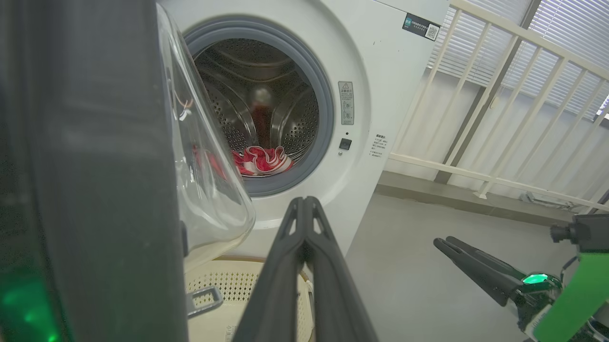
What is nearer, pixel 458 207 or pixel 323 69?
pixel 323 69

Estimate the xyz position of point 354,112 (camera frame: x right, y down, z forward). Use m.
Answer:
(0.099, -0.099, 0.444)

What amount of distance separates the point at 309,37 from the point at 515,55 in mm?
1262

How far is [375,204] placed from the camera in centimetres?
118.4

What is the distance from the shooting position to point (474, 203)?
4.140ft

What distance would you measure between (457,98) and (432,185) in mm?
504

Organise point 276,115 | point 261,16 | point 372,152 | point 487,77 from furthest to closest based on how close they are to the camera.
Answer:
point 487,77 → point 276,115 → point 372,152 → point 261,16

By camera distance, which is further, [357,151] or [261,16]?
[357,151]

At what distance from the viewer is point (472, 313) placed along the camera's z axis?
0.70 metres

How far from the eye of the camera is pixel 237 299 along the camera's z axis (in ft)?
1.96

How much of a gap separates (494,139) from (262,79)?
1312mm

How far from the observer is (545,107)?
1139 millimetres

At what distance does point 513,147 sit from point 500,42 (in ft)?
1.84

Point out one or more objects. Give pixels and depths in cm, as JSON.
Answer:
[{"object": "white railing", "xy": [499, 95], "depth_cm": 114.9}]

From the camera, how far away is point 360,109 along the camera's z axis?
1.446 ft

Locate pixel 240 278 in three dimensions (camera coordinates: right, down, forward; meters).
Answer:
(-0.156, 0.287, 0.580)

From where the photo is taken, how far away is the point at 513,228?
119.9 centimetres

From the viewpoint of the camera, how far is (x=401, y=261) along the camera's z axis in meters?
0.86
